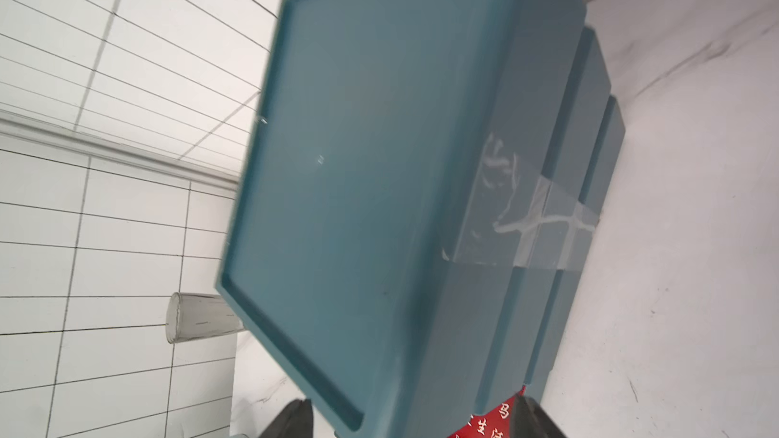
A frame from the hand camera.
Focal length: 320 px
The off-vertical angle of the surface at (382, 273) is 89°.
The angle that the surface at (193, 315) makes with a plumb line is 1°.
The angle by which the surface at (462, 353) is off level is 89°.
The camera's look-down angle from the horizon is 45°.
